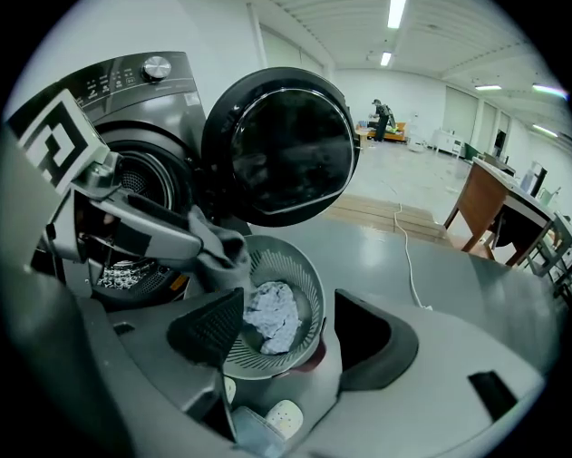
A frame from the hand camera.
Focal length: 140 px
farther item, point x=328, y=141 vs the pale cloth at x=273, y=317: the pale cloth at x=273, y=317
